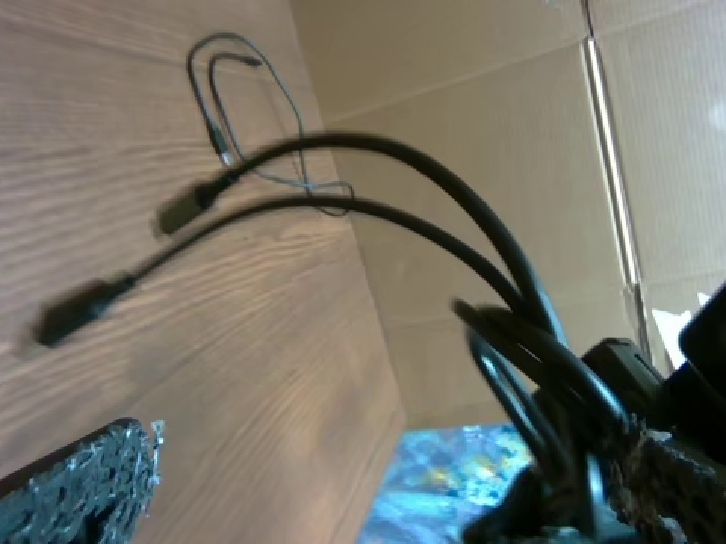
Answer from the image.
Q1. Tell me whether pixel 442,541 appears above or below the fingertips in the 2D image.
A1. In the 2D image, pixel 442,541 is below the fingertips.

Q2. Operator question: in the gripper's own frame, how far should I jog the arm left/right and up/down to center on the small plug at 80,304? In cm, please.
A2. Go 22.2 centimetres left and 10.3 centimetres down.

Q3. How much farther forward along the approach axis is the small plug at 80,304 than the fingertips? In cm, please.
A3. Close to 23.3 centimetres.

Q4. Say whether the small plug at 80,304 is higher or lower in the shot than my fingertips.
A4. In the shot, the small plug at 80,304 appears higher than the fingertips.

